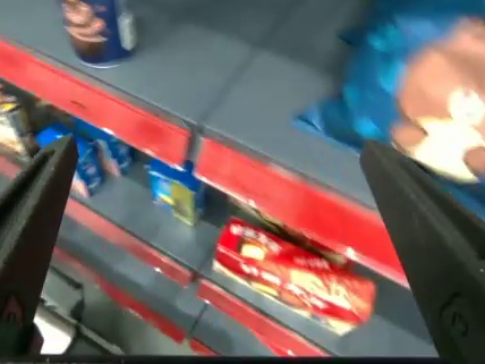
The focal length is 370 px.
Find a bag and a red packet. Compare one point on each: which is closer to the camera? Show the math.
Bag: at (470, 81), depth: about 22.9 cm
Red packet: at (294, 274), depth: about 55.6 cm
Depths: 22.9 < 55.6
Closer to the camera: bag
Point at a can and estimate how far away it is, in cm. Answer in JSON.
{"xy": [93, 7], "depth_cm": 31.5}
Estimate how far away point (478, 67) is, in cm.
22.5
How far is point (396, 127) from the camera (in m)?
0.261
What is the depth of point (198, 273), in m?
0.690
